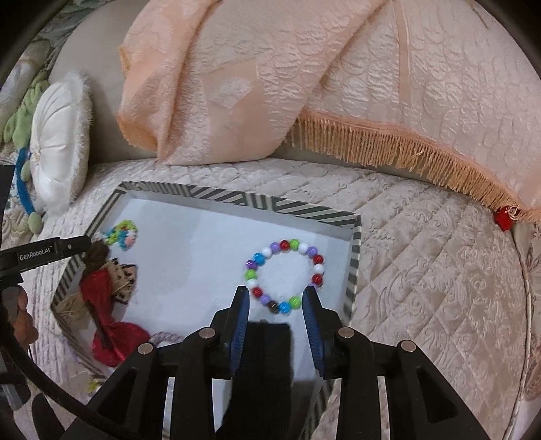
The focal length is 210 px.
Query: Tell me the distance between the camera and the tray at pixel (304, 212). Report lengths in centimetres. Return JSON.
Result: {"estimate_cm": 18.6}
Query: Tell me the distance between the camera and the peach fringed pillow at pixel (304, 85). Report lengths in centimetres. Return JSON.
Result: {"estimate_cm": 16.3}
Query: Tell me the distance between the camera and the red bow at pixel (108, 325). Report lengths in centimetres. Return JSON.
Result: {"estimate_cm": 14.6}
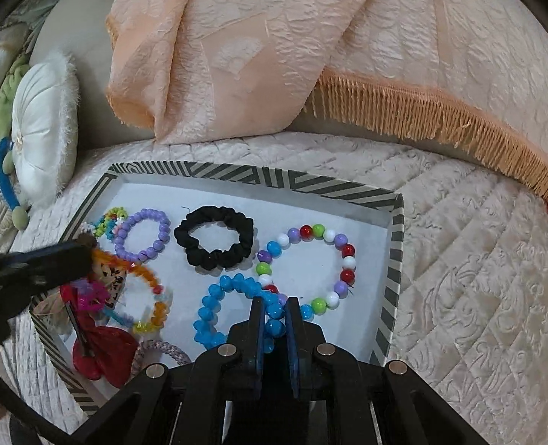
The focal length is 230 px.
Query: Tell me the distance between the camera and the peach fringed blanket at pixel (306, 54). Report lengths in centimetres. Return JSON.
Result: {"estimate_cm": 16.0}
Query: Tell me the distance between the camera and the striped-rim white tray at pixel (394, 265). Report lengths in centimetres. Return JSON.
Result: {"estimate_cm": 11.8}
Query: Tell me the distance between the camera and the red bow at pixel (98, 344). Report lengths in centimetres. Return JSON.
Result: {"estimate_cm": 12.7}
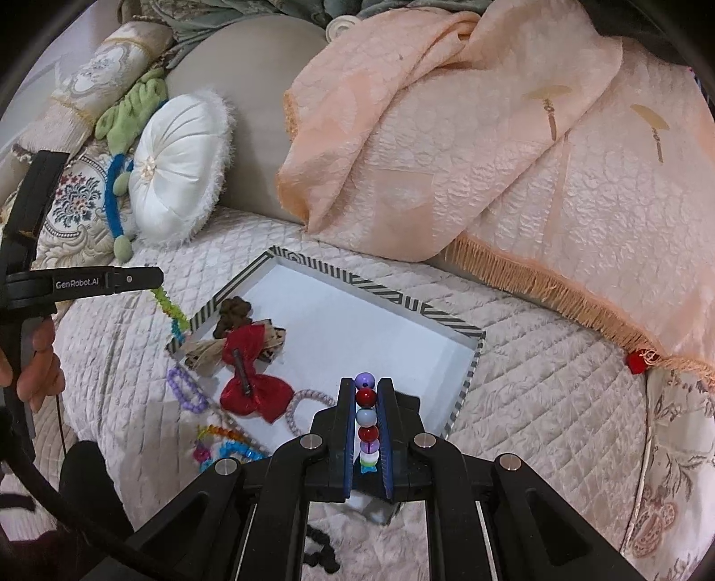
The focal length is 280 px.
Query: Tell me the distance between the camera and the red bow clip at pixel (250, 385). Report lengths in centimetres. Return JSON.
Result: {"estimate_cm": 27.1}
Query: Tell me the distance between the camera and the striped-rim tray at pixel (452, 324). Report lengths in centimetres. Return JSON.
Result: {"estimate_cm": 30.7}
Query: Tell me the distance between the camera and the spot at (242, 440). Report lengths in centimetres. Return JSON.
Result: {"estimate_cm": 25.1}
